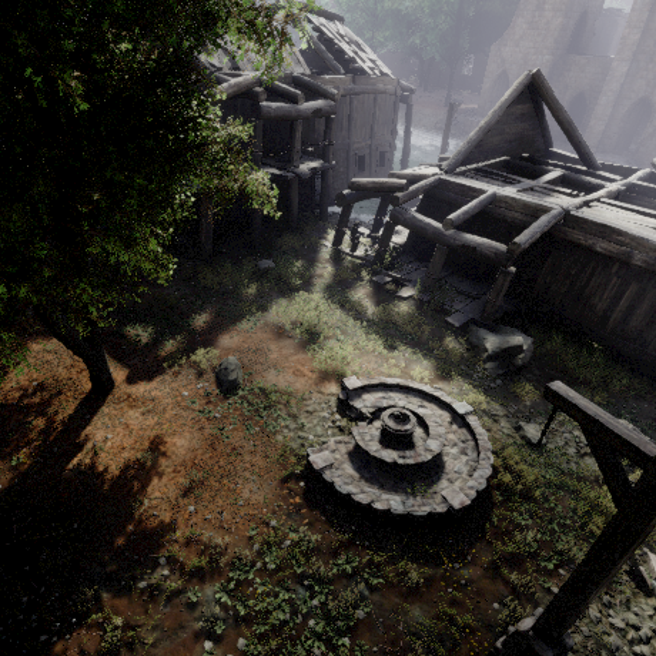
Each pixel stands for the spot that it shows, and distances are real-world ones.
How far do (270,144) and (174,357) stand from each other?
12200mm

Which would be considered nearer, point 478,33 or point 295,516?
point 295,516

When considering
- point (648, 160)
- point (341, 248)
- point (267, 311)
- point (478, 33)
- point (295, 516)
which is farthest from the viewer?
point (478, 33)

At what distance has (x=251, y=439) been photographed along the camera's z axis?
1011 centimetres

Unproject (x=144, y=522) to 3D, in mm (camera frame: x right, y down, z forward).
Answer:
(-3450, 3662, 8103)

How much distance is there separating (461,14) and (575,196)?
39.5 meters

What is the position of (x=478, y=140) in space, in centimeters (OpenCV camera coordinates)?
(549, -686, 1788)

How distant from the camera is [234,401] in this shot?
1114 cm

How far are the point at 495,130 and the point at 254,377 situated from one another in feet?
46.3

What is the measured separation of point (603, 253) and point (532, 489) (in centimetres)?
794

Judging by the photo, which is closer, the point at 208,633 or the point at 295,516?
the point at 208,633

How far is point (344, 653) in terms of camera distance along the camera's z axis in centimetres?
671

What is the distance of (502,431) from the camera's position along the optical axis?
1138cm

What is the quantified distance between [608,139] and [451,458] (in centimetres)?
3999

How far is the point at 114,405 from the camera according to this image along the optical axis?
1051 cm

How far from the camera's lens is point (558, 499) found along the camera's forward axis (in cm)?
981

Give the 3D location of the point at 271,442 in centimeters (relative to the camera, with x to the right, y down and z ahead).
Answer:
(-130, 263, 1011)

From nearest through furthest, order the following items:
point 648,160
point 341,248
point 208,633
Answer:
point 208,633
point 341,248
point 648,160

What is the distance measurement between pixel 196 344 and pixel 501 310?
992cm

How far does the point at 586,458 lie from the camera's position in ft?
36.0

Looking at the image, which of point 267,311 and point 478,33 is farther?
point 478,33

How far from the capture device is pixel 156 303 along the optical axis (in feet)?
47.1

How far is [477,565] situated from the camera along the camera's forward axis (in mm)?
8289
